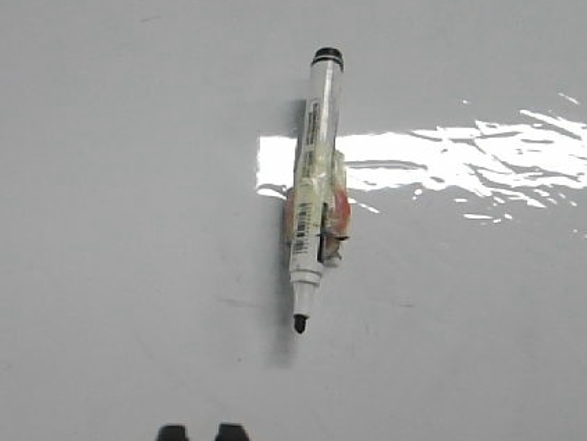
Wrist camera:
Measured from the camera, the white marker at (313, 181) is 303 mm away.
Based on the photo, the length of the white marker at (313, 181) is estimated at 134 mm.
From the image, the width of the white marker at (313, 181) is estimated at 17 mm.
